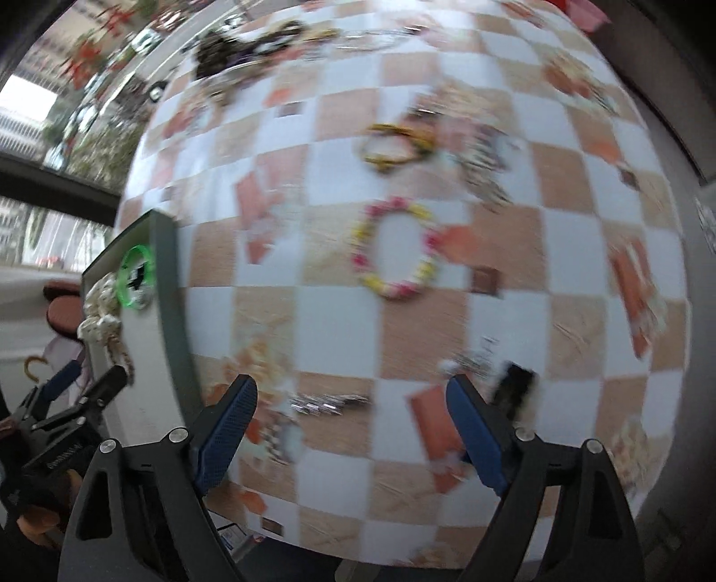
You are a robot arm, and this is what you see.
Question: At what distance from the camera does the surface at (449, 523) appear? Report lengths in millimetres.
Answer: 167

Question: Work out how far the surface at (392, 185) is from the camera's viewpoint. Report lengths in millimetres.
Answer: 197

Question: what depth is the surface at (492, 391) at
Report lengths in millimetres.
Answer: 171

